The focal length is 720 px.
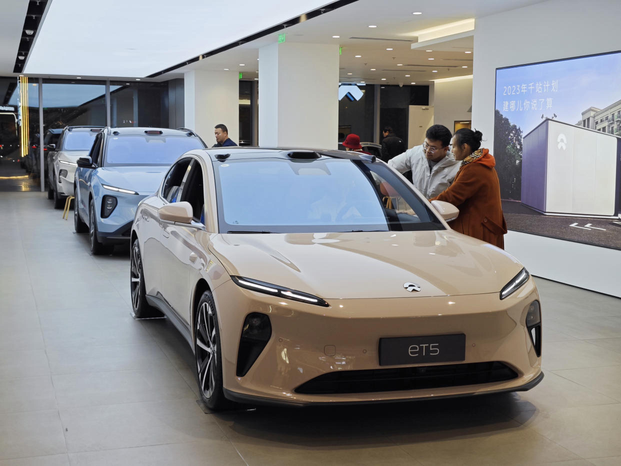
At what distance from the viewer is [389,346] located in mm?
3164

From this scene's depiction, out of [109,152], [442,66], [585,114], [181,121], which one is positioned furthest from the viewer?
[181,121]

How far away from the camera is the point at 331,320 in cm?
312

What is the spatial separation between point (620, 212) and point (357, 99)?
806 inches

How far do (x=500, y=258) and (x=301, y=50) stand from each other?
1099 cm

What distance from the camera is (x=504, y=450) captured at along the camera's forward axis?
330 cm

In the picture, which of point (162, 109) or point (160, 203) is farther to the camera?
point (162, 109)

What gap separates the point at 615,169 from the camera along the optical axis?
24.1 feet

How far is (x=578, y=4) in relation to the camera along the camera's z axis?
782 centimetres

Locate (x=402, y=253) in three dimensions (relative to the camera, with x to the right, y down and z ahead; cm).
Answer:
(47, 10, 372)

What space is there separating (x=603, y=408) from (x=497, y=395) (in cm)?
56

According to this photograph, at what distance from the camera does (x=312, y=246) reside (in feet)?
12.3

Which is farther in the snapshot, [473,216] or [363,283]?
[473,216]

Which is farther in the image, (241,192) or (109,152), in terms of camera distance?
(109,152)

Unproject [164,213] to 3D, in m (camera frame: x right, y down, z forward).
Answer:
(-0.84, -0.11, 4.12)

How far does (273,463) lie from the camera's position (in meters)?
3.15

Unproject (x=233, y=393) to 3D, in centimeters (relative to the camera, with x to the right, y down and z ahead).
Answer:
(-36, 75, 335)

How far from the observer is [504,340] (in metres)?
3.34

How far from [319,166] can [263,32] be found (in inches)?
356

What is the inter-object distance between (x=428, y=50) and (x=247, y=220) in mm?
9962

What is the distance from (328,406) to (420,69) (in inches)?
735

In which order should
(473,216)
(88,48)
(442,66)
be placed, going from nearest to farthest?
(473,216) < (88,48) < (442,66)

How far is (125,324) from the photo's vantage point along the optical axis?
5.70 metres
